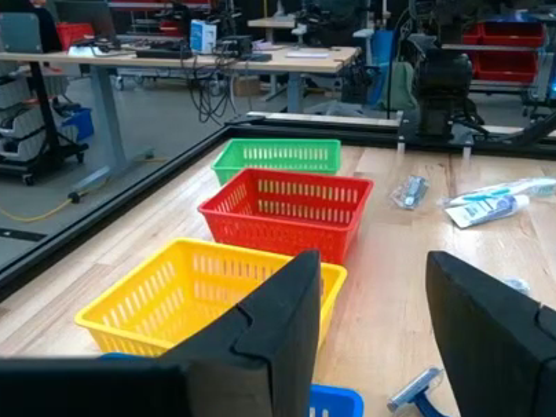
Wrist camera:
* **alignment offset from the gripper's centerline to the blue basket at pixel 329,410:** left by 0.013 m, then down by 0.120 m
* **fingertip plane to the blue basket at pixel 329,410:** 0.075 m
